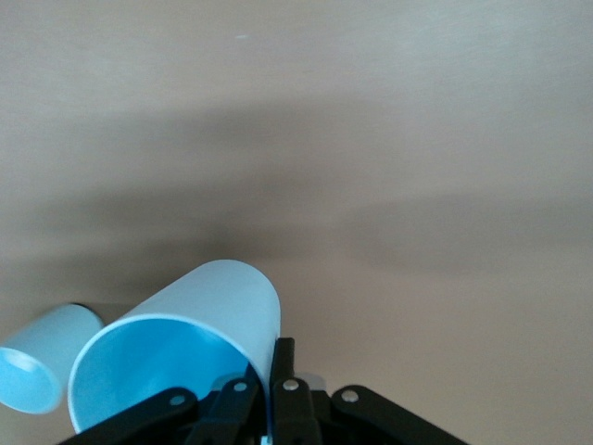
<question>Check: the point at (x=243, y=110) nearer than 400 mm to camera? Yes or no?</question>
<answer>Yes.</answer>
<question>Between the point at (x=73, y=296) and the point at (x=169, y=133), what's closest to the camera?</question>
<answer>I'd say the point at (x=169, y=133).</answer>
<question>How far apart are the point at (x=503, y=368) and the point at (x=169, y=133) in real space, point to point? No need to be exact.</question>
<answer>My estimate is 378 mm.</answer>
